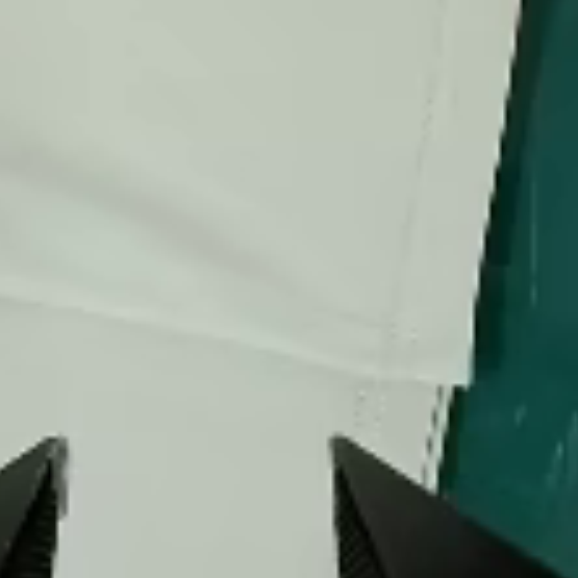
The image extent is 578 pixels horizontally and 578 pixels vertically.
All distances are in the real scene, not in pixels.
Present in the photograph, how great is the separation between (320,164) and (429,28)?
4.5 centimetres

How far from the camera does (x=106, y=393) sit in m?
0.332

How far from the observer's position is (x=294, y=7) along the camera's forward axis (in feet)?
1.056

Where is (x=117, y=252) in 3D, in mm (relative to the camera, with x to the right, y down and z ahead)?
(-48, -10, 329)

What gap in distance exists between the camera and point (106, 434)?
33.3 centimetres

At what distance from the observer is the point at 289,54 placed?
1.058ft

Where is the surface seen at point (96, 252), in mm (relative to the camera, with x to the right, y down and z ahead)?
(-54, -10, 330)

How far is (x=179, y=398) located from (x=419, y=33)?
0.383 feet

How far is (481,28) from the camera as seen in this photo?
31.7 cm

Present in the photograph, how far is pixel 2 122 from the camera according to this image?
0.331 meters

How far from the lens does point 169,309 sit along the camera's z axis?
0.330 metres

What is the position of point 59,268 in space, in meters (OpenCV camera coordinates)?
(-0.064, -0.006, 0.332)

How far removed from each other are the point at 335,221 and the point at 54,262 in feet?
0.260

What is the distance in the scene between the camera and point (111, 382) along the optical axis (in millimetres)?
332

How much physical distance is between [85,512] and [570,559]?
13.1cm

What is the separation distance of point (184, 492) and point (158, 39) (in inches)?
4.96

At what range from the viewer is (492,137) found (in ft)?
1.043

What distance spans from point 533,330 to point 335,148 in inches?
2.76
